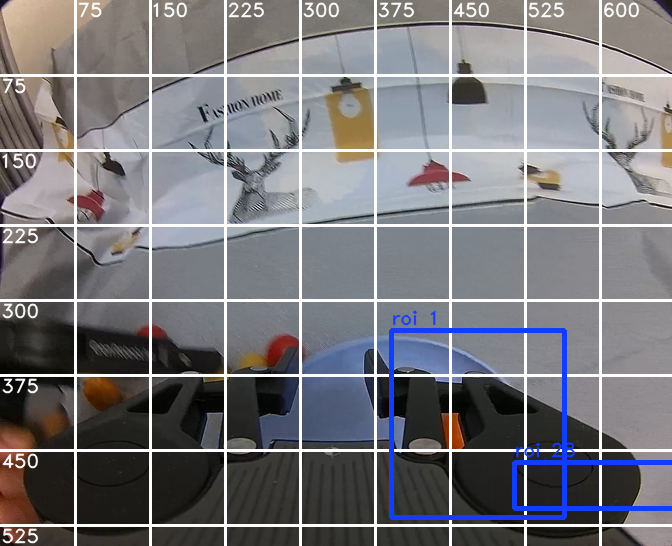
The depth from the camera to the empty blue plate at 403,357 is eight inches.
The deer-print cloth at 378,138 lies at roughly sixteen inches from the camera.
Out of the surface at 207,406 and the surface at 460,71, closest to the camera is the surface at 207,406.
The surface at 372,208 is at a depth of fourteen inches.
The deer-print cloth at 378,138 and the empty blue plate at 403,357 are thirteen inches apart.
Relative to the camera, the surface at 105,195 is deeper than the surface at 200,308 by three inches.
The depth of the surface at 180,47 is thirteen inches.
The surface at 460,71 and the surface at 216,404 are eighteen inches apart.
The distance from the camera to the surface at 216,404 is three inches.
